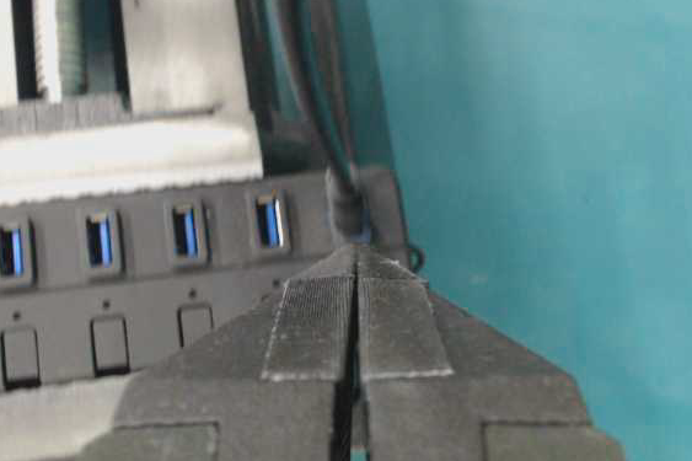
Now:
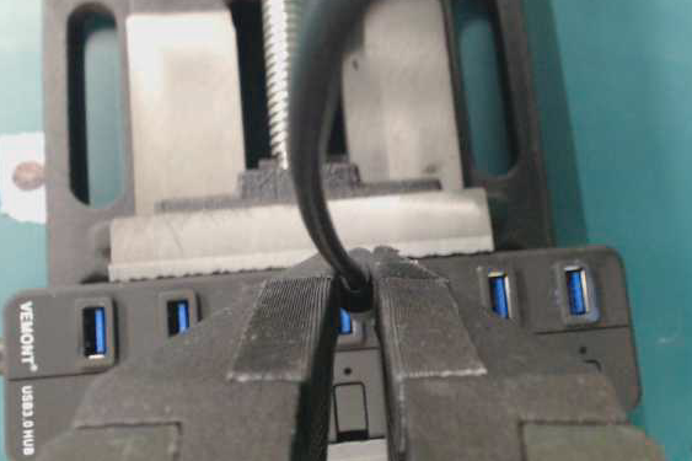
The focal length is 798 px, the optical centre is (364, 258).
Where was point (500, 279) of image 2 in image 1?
[271, 204]
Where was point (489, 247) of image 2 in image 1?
[259, 173]
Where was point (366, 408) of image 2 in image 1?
[127, 341]
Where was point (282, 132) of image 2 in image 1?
[49, 66]
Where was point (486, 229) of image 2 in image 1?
[255, 154]
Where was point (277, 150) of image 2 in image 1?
[42, 84]
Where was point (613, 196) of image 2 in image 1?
[423, 136]
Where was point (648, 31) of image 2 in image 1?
out of view
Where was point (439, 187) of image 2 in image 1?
[210, 113]
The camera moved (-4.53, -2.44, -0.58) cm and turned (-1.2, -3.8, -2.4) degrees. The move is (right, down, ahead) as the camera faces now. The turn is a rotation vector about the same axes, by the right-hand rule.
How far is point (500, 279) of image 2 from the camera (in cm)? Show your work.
In image 1: (271, 204)
Lens distortion: small
Without the rotation = (271, 204) rotated by (1.2, 3.8, 2.4) degrees = (327, 185)
Disparity in x = 327 - 500 = -173 px
Pixels from centre = 327 - 364 = -37 px
Depth = (focal length · move right - pixels from centre · move ahead) / disparity = (798 · (-4.53) - (-37) · (-0.58)) / (-173) = (-3614.94 - 21.46) / (-173) = -3636.4 / (-173) = 21.0 cm
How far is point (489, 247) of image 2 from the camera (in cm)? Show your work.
In image 1: (259, 173)
Lens distortion: small
Without the rotation = (259, 173) rotated by (1.2, 3.8, 2.4) degrees = (316, 153)
Disparity in x = 316 - 489 = -173 px
Pixels from centre = 316 - 364 = -48 px
Depth = (focal length · move right - pixels from centre · move ahead) / disparity = (798 · (-4.53) - (-48) · (-0.58)) / (-173) = (-3614.94 - 27.84) / (-173) = -3642.78 / (-173) = 21.1 cm
